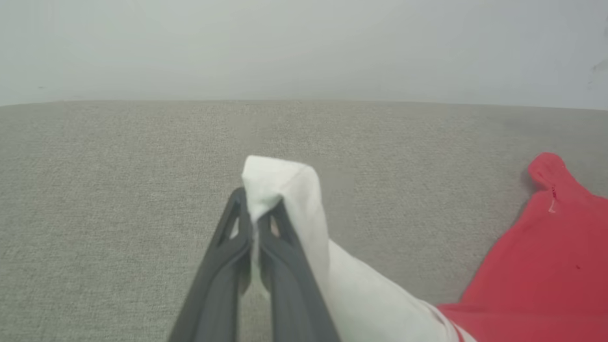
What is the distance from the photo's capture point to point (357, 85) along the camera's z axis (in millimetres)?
646

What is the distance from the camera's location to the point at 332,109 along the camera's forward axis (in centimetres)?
43.3

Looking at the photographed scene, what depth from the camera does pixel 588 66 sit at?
70.5 centimetres

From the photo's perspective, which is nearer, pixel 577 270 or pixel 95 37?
pixel 577 270

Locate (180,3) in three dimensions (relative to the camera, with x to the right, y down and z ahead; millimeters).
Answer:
(-201, -274, 498)

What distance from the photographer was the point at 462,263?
24.3 centimetres

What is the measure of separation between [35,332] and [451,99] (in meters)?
0.754

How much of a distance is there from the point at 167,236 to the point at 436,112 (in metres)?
0.383

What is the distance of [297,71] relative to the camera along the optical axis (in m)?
0.607

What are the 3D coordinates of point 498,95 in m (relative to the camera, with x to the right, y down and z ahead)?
(0.413, -0.162, 0.717)

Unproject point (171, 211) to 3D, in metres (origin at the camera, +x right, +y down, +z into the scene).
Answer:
(-0.106, 0.032, 0.245)

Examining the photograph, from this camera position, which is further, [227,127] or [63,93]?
[63,93]

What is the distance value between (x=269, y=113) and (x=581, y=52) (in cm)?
68.8

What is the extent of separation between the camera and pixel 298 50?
58.1cm

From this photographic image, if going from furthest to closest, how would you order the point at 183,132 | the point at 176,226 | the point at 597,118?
the point at 597,118
the point at 183,132
the point at 176,226

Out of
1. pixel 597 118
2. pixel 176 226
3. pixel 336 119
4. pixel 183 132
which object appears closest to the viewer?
pixel 176 226

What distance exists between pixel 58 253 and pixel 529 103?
2.897 feet

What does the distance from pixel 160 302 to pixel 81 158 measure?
18.4cm

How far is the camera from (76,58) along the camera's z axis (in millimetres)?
522

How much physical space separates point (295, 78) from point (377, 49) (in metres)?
0.157

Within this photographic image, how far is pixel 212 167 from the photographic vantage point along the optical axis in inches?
11.55

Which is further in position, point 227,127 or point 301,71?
point 301,71

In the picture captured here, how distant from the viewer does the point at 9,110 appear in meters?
0.369
